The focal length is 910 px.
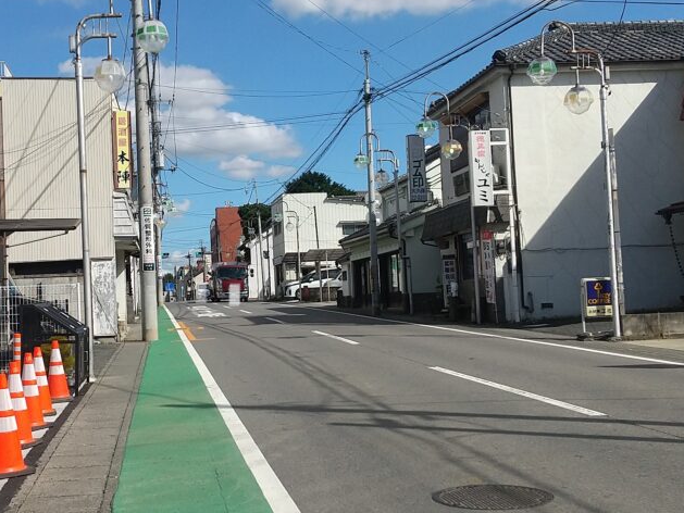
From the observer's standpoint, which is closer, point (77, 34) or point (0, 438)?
point (0, 438)

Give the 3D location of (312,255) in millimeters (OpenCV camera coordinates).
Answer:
(-2447, -38, 73817)

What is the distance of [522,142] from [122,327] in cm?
1326

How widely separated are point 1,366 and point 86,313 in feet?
5.65

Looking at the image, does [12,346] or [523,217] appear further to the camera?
[523,217]

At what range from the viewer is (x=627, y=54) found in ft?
97.2

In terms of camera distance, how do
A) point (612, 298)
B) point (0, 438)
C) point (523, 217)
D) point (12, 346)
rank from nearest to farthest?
point (0, 438) → point (12, 346) → point (612, 298) → point (523, 217)

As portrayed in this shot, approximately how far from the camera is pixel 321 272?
6655cm

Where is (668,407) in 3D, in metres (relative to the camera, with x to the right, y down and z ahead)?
(3.42, 1.60, 10.09)

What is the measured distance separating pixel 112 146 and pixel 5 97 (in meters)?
4.36

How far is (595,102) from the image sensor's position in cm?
2891

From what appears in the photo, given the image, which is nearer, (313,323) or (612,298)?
(612,298)

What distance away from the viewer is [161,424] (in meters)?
10.2

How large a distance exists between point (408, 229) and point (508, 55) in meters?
10.5

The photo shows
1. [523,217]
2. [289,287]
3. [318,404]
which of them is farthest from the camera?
[289,287]

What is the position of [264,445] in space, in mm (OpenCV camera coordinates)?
(-736, 1785, 8580)

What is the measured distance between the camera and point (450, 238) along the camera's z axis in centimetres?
3355

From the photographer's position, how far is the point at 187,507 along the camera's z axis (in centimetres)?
637

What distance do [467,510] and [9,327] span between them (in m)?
10.5

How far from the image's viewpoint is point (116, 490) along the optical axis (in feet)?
22.8

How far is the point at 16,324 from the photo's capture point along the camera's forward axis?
14.5 metres

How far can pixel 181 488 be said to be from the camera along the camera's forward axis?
6.95 metres

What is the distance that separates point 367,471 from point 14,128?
81.5 ft
